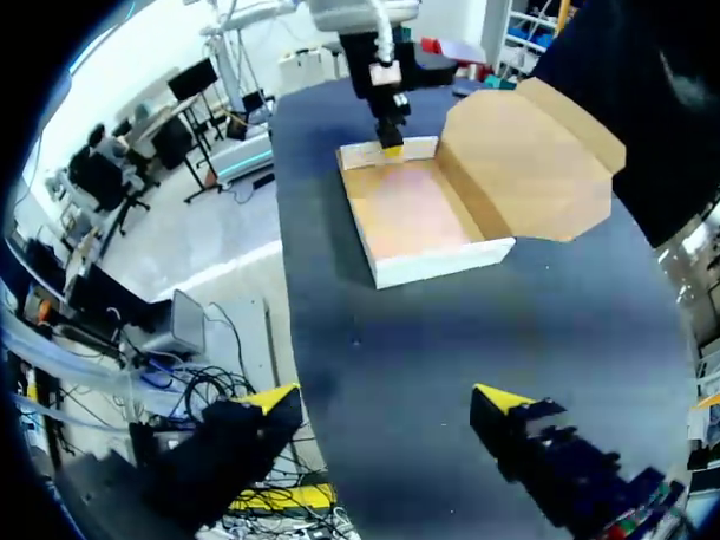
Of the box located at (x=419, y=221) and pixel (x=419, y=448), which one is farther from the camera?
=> box located at (x=419, y=221)
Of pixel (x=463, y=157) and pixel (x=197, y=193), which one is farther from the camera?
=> pixel (x=197, y=193)
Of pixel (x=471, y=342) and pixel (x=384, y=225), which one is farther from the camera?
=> pixel (x=384, y=225)
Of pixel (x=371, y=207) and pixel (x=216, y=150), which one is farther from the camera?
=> pixel (x=216, y=150)
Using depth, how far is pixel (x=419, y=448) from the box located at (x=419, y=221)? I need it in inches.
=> 9.2
